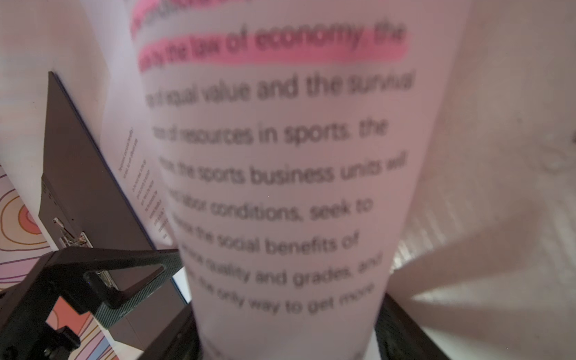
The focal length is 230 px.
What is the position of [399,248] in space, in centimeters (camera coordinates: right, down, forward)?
(4.0, 2.3, 8.3)

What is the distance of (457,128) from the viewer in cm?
6.1

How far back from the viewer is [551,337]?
6.6cm

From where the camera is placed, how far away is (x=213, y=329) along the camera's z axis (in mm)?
79

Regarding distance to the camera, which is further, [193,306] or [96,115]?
[96,115]

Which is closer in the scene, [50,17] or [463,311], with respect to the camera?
[463,311]

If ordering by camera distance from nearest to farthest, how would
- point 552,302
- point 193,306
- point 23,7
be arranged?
point 552,302 < point 193,306 < point 23,7

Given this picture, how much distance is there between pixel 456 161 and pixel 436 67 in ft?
0.080

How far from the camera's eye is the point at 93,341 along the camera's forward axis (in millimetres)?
659

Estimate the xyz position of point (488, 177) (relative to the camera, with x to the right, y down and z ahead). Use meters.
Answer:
(0.053, -0.001, 0.061)

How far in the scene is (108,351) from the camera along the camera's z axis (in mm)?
673

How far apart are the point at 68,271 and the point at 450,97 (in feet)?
0.785

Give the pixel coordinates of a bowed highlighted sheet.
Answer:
(284, 183)

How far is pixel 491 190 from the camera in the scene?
0.203ft

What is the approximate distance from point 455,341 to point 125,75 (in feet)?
0.658

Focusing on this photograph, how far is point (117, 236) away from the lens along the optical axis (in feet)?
0.848

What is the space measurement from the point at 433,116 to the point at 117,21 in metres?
0.160

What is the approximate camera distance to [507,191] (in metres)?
0.060
